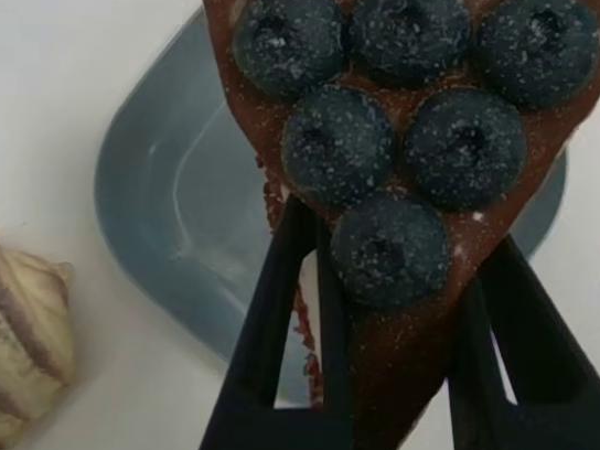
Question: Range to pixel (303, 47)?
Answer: 8.9 centimeters, roughly.

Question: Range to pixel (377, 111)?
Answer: 8.9 centimeters, roughly.

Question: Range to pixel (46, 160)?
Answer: 26.1 centimeters, roughly.

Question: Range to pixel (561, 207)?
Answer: 24.5 centimeters, roughly.

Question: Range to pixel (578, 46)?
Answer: 8.3 centimeters, roughly.

